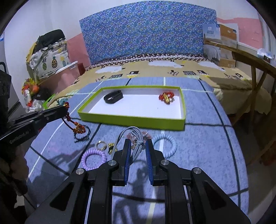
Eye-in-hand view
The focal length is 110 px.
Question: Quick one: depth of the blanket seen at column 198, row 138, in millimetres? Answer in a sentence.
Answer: The distance from the camera to the blanket seen at column 198, row 138 is 190 millimetres.

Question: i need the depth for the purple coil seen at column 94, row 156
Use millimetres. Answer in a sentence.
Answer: The range from the camera to the purple coil seen at column 94, row 156 is 192 millimetres.

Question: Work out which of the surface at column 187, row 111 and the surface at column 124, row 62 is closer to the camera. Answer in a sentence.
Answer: Out of the surface at column 187, row 111 and the surface at column 124, row 62, closest to the camera is the surface at column 187, row 111.

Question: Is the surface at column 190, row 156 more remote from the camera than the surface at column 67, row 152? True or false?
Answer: False

